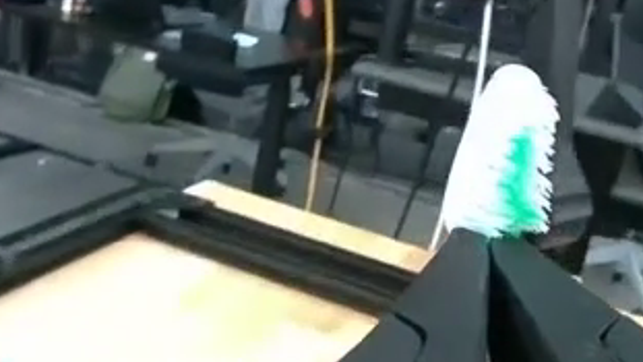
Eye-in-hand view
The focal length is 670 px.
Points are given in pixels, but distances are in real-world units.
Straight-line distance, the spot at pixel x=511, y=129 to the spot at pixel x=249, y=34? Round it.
That's roughly 8 feet.

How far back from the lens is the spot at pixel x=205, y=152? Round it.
11 feet, roughly.

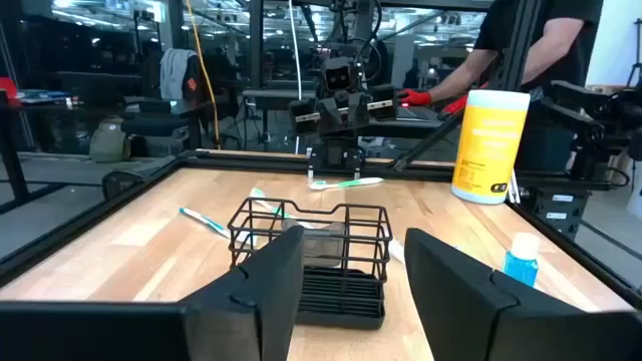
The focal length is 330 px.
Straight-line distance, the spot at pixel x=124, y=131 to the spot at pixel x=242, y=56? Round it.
That's roughly 4 feet.

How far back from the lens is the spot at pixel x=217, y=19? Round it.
10 feet, roughly.

